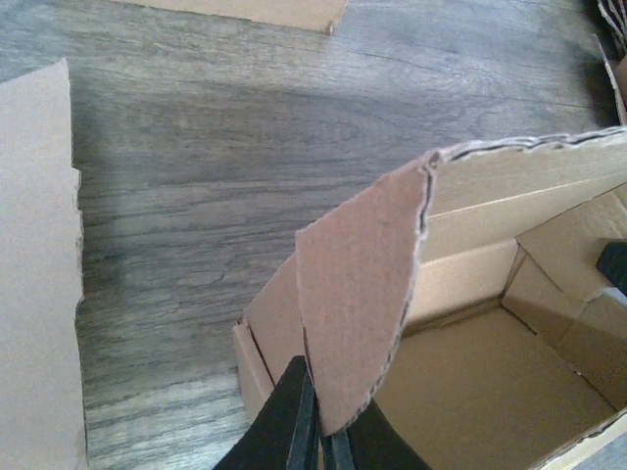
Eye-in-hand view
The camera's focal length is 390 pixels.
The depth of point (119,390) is 17.1 centimetres.
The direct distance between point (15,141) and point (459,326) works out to 25.5 centimetres.
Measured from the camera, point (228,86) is 24.0 centimetres away.
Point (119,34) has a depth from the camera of 22.6 centimetres.
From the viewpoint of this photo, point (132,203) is 19.9 centimetres away.
